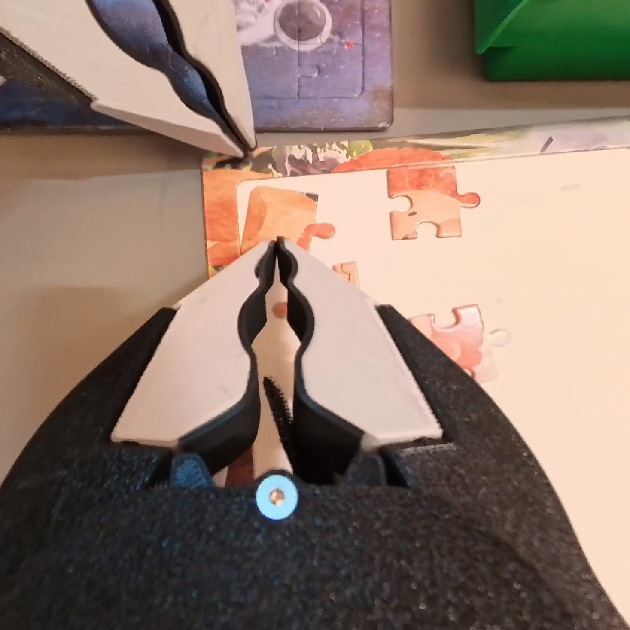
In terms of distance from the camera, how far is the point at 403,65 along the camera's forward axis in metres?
0.162

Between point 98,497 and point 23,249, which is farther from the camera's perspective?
point 23,249

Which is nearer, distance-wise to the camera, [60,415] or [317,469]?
[60,415]

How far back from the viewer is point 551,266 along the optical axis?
0.168 m

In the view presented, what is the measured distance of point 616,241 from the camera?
0.169 meters

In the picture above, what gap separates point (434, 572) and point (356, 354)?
4.1 cm

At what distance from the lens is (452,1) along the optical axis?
16.3 centimetres

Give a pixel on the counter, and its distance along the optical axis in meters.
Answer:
(48, 266), 0.152 meters

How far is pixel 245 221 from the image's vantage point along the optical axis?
0.518 ft

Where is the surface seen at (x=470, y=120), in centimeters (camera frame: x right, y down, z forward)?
(7.3, -9.5, 16.5)

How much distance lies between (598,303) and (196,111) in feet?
0.625

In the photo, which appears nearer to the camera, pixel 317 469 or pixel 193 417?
pixel 193 417

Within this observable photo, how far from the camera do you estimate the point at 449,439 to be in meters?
0.069

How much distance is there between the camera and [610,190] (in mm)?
169

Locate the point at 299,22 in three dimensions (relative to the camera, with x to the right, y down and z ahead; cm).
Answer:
(-0.8, -14.4, 15.4)

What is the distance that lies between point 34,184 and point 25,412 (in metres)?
0.109

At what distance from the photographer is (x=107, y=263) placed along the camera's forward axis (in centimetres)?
15.4

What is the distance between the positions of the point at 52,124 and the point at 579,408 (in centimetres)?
27.6
